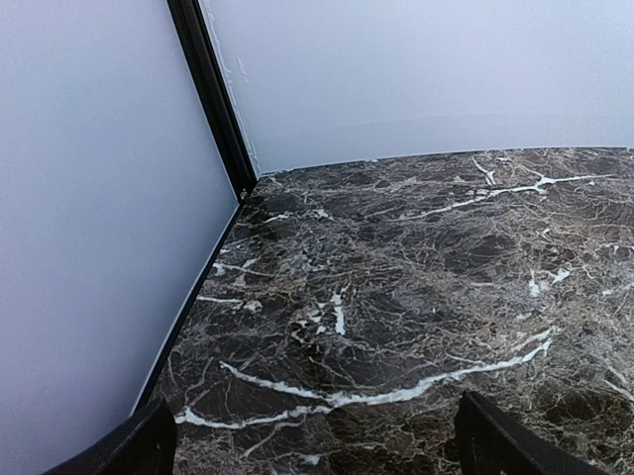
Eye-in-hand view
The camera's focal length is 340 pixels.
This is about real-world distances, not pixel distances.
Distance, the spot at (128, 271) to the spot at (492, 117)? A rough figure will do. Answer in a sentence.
A straight line from the spot at (128, 271) to the spot at (492, 117) would be 46 centimeters long.

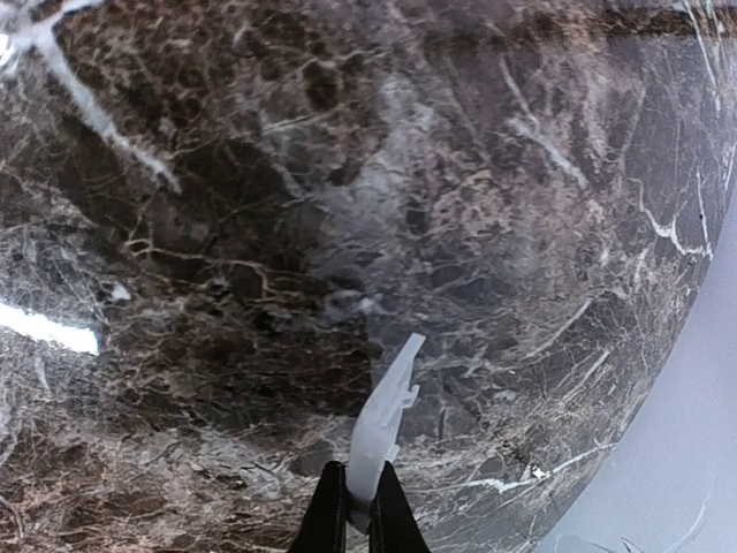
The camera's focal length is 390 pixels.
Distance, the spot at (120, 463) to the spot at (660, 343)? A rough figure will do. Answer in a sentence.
A straight line from the spot at (120, 463) to the spot at (660, 343) would be 32 centimeters long.

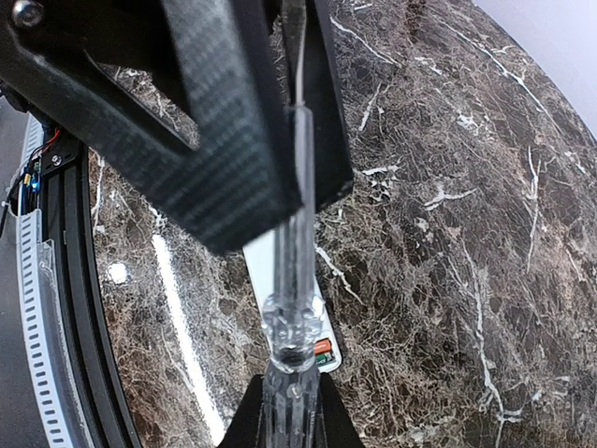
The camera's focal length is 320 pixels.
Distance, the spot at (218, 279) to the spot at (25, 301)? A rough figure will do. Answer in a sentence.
A straight line from the spot at (218, 279) to the spot at (25, 301) would be 25 centimeters long.

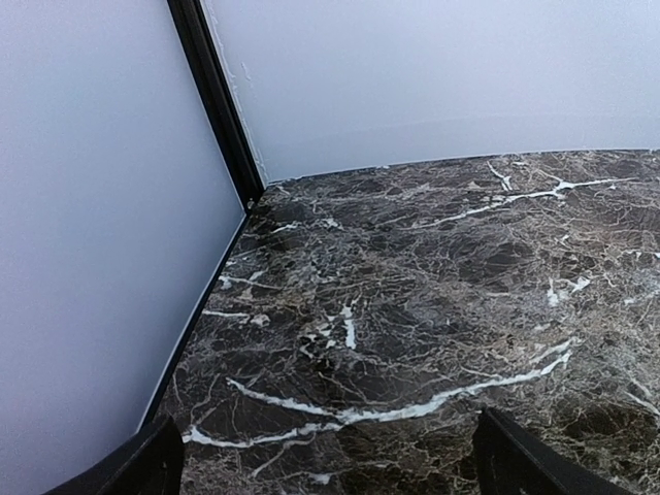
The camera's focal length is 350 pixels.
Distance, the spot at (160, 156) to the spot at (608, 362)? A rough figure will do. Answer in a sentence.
A straight line from the spot at (160, 156) to the spot at (608, 362) would be 42 centimeters long.

